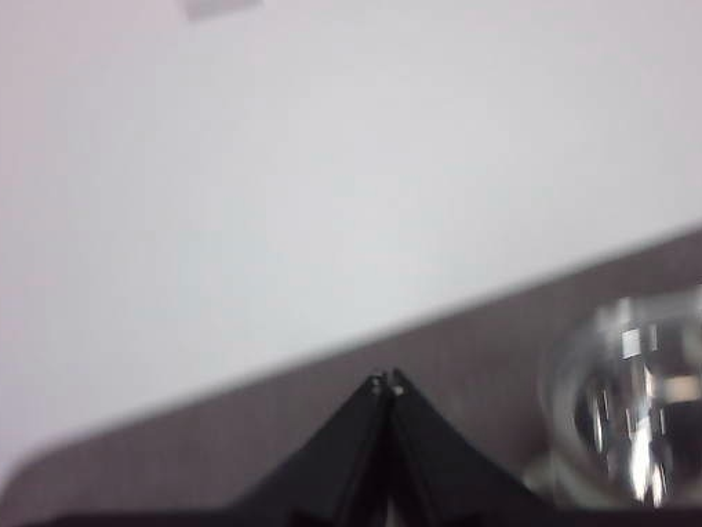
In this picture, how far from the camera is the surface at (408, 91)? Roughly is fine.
77 cm

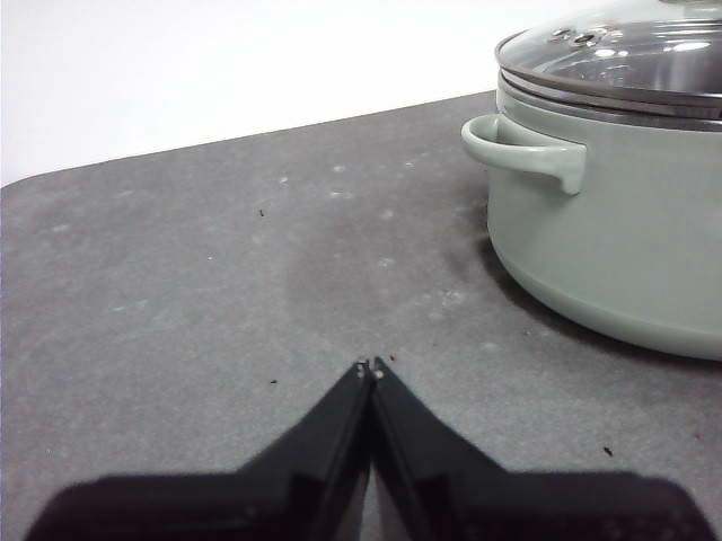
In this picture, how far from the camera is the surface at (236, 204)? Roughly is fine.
53 cm

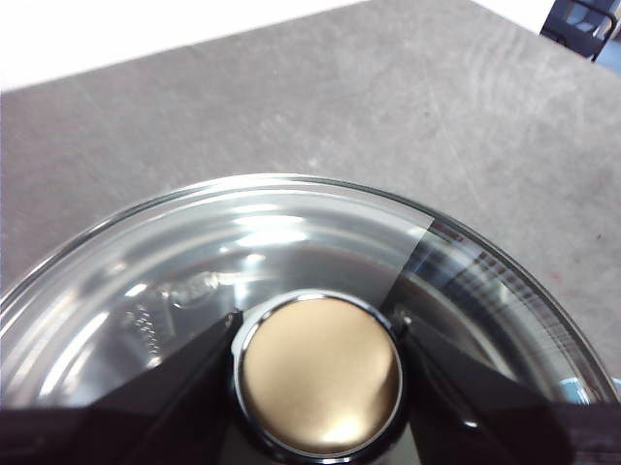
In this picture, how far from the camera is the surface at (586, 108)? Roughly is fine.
62 cm

